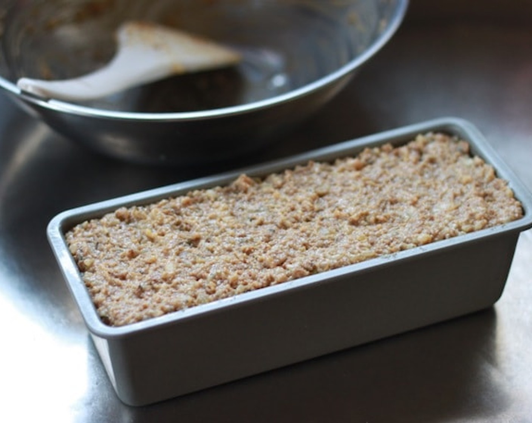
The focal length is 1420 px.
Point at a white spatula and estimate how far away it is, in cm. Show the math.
Pixel: (138, 63)
Opposite edges: (23, 90), (235, 52)
Span in the image = sqrt((235 - 23)**2 + (90 - 52)**2) = 215 px
True span ~ 18.0 cm
Distance = focal length * true span / span in the image = 1420 * 18.0 / 215 = 118.9 cm
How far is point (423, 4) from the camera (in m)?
1.322
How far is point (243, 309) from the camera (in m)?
0.932
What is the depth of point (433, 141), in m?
1.059
